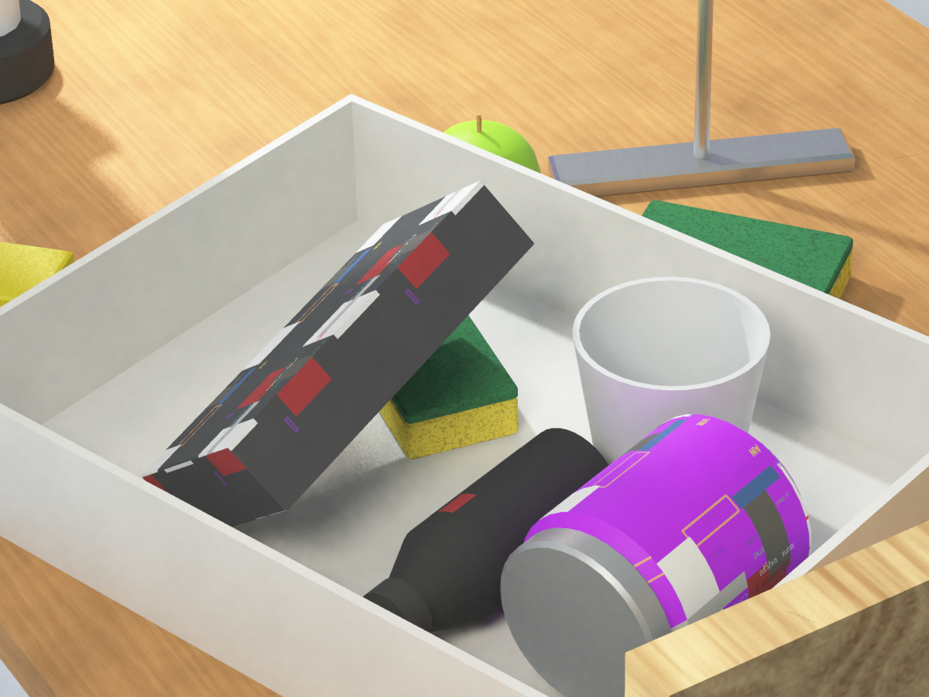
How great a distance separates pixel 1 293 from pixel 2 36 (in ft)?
0.897

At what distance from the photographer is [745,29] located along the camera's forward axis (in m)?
1.769

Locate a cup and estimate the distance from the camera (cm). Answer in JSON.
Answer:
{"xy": [668, 352], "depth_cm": 141.8}

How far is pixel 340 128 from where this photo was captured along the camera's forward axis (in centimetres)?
156.9

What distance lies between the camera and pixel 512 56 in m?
1.751

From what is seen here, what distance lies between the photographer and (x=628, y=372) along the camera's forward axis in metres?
1.417

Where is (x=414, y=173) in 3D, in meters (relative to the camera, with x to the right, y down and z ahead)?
(-0.025, -0.089, 1.561)

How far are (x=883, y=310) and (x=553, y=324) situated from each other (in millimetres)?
165

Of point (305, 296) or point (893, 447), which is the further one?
point (305, 296)

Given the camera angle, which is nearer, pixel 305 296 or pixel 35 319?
pixel 35 319

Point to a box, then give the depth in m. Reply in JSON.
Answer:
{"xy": [341, 358], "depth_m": 1.338}

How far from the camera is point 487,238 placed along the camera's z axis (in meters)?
1.383

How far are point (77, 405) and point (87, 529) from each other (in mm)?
139

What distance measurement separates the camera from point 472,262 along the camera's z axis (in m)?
1.377

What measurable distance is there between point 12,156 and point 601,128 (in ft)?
1.052

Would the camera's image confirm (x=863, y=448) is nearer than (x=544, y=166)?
Yes

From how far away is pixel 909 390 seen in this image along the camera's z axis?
1.404 metres

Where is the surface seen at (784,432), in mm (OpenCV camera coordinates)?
(151, 40, 1451)

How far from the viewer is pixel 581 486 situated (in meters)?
1.354
